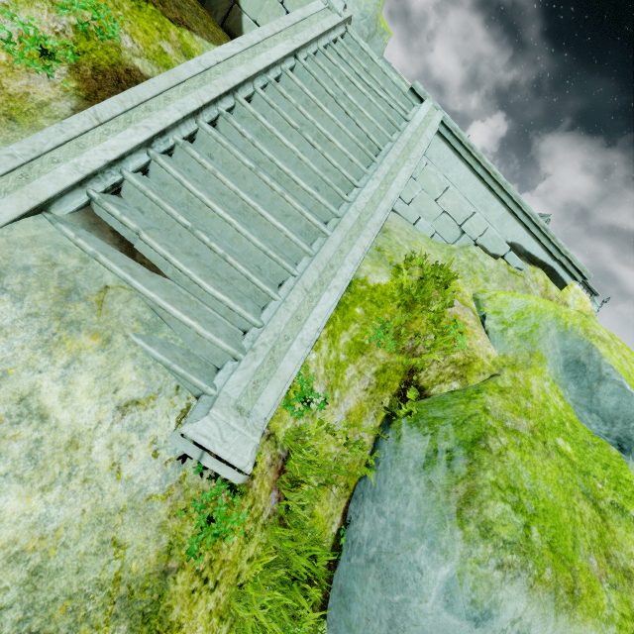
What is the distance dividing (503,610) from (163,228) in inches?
199

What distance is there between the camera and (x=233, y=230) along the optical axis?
3.59 metres

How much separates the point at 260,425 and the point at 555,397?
5.12 meters

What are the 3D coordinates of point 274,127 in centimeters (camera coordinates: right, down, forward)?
(-60, -271, 454)

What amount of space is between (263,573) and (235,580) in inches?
10.6

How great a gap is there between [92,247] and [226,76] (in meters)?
2.79

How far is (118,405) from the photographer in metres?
2.50

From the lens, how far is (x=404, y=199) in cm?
694

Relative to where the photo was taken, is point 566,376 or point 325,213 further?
point 566,376

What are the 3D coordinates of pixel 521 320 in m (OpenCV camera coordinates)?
(3.72, 0.06, 5.76)

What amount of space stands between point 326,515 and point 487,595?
1.80 meters

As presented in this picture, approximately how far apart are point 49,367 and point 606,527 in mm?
6151

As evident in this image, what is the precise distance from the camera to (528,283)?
24.2 feet

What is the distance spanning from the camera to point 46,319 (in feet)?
7.76

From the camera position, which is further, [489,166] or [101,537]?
[489,166]

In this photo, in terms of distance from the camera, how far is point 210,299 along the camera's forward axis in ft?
10.6

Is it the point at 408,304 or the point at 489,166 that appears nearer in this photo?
the point at 408,304

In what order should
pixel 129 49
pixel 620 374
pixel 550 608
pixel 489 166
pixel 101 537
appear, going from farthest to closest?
pixel 489 166
pixel 620 374
pixel 129 49
pixel 550 608
pixel 101 537

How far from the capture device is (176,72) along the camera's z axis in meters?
3.60

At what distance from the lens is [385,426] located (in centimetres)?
446

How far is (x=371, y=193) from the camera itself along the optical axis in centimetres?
462

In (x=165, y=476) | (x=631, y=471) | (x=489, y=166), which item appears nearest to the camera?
(x=165, y=476)

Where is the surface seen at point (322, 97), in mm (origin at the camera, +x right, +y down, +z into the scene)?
(89, -3566, 5152)
